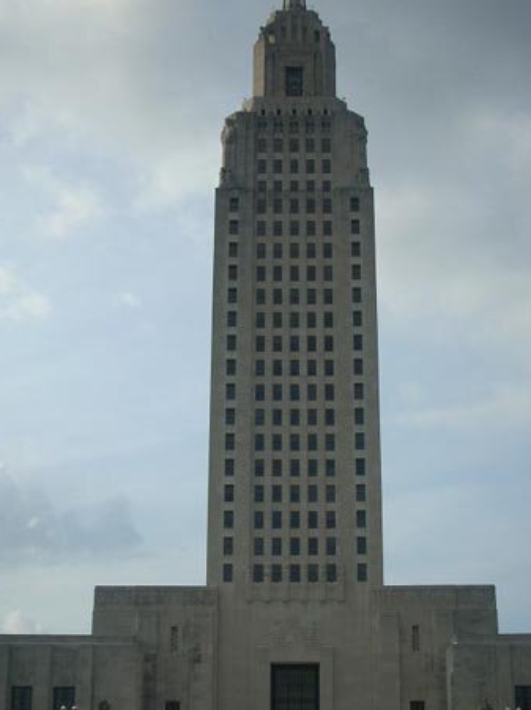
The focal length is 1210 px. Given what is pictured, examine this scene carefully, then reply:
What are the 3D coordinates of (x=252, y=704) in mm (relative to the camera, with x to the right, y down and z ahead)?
(-807, 21805, 74590)

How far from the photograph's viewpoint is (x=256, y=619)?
76579 mm

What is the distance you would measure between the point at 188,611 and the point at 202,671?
156 inches

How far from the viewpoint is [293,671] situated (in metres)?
76.0

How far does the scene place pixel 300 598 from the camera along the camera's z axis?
77.0 meters

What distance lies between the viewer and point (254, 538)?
78.6 metres

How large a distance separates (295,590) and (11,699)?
61.3ft

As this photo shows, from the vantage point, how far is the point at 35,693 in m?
71.5

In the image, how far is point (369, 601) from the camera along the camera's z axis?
76706 mm

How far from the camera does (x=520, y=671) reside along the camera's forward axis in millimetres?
70394

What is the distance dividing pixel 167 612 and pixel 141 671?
4636 millimetres

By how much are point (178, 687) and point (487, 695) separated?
19136 millimetres

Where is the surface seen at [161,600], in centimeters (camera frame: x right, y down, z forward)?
(-667, 1572, 7716)

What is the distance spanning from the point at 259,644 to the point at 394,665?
28.3 feet

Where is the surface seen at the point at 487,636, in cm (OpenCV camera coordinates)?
(1377, 1746, 7379)

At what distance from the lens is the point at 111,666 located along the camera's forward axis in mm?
71952

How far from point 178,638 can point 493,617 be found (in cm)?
1997

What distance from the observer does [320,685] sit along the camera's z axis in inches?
2935
